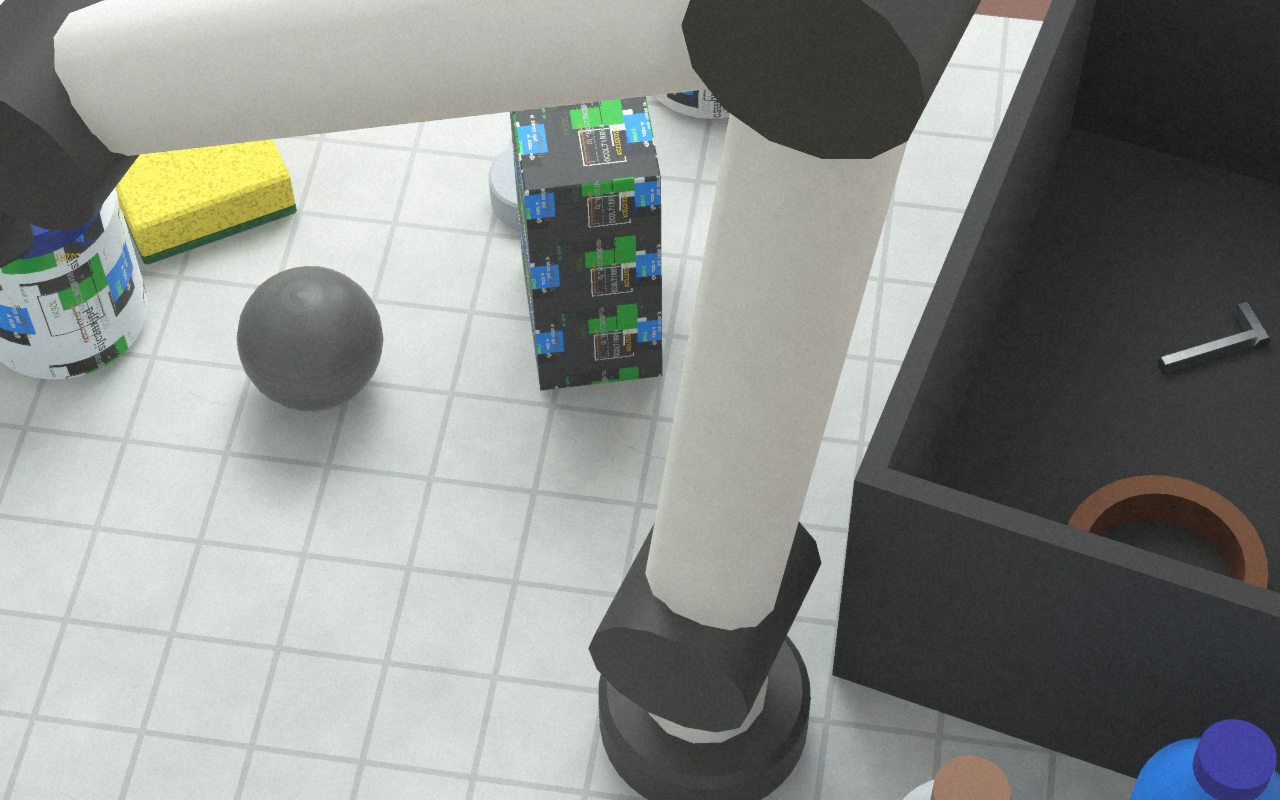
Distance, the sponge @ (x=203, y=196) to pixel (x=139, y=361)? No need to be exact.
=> 0.1 m
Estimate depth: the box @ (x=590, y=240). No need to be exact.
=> 1.1 m
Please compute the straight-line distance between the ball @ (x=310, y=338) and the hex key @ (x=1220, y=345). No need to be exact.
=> 0.5 m
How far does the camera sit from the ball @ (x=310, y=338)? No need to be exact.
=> 1.2 m
